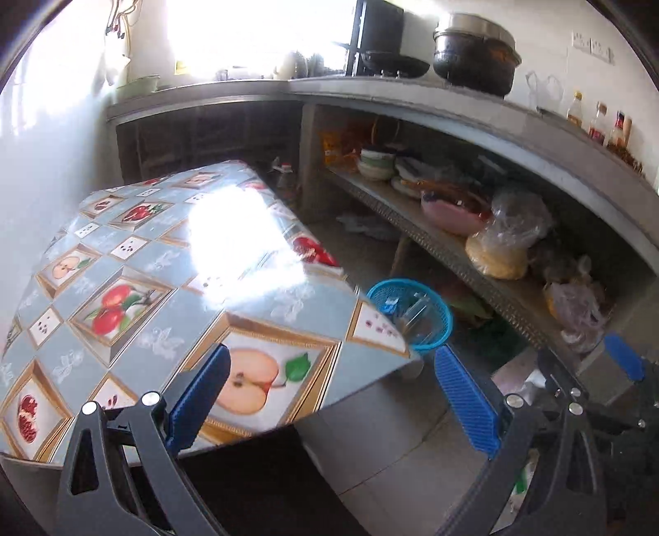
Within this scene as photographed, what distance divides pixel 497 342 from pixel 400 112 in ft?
2.689

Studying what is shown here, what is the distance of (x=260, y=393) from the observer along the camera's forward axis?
195 mm

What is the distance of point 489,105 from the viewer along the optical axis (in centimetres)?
33.6

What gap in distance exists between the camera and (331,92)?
29.31 inches

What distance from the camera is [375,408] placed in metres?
0.646

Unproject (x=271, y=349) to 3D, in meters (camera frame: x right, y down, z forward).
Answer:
(-0.055, 0.068, 0.232)

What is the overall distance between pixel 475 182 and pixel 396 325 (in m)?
0.598

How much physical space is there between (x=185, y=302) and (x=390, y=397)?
2.068 feet

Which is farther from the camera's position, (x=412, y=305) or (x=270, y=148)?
(x=270, y=148)

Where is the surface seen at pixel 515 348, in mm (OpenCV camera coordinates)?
(639, 240, 677)

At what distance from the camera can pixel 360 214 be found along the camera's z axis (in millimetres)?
1394

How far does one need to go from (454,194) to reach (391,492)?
2.835 ft

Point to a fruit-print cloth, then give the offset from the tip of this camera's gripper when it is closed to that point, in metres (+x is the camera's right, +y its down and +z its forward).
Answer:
[136,288], offset (-0.255, -0.021, 0.134)

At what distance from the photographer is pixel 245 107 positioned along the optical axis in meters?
1.187

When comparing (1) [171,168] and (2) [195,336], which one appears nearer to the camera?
(2) [195,336]

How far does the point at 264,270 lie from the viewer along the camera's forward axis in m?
0.318

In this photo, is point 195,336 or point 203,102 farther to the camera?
point 203,102

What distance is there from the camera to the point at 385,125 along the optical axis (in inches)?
45.31
